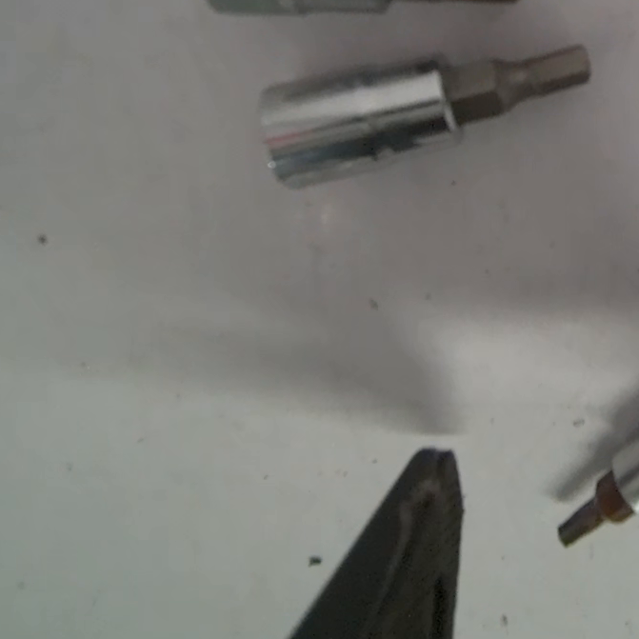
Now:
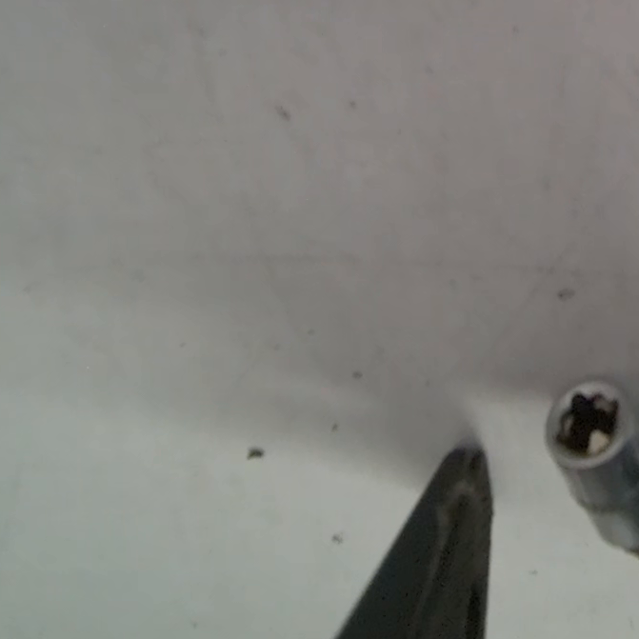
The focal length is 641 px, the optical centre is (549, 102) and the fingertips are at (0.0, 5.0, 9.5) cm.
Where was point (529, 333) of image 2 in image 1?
[548, 452]
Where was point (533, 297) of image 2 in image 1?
[554, 426]
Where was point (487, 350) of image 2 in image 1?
[514, 467]
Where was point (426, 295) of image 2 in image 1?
[470, 428]
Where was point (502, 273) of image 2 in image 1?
[531, 410]
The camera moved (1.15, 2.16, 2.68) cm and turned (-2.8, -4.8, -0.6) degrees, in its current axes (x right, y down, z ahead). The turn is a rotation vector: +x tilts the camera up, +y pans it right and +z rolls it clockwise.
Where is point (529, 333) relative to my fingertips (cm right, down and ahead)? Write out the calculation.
Same point in image 1: (548, 452)
Lens distortion: small, but non-square pixels can throw off triangulation
Depth ~ 8.2 cm
Right of the camera = (x - centre x) * depth / focal length = (529 - 549) * 8.2 / 641 = -0.3 cm
Down from the camera = (y - centre y) * depth / focal length = (333 - 102) * 8.2 / 641 = 3.0 cm
Offset = (right, down, depth) - fingertips = (-0.3, 3.0, 8.2) - (0.0, 5.0, 9.5) = (-0.3, -2.0, -1.3) cm
Would the fingertips close on that exact spot? no
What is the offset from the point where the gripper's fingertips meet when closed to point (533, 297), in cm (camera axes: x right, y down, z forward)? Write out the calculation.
Same point in image 1: (554, 426)
Lens distortion: small, but non-square pixels can throw off triangulation
Depth ~ 7.9 cm
Right of the camera ~ -0.2 cm
Down from the camera ~ 2.2 cm
Offset = (right, down, depth) - fingertips = (-0.2, 2.2, 7.9) - (0.0, 5.0, 9.5) = (-0.2, -2.8, -1.6) cm
Would the fingertips close on that exact spot? no
